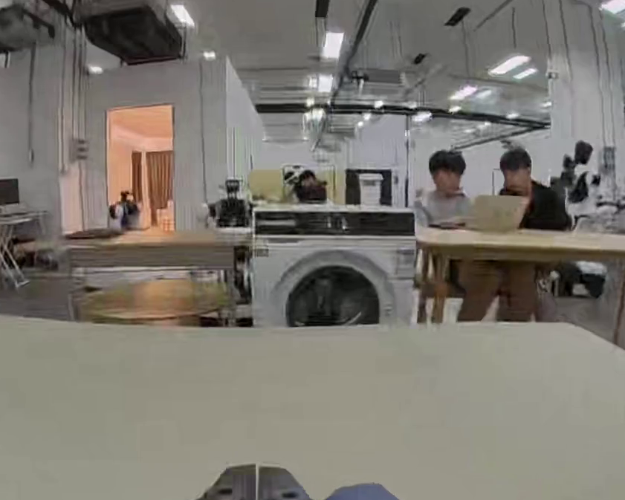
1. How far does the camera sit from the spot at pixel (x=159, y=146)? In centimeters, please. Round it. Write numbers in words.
six hundred forty-eight centimetres
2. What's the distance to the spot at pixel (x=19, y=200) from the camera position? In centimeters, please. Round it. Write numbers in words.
five hundred four centimetres
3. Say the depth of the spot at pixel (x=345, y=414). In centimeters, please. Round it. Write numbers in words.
sixty centimetres
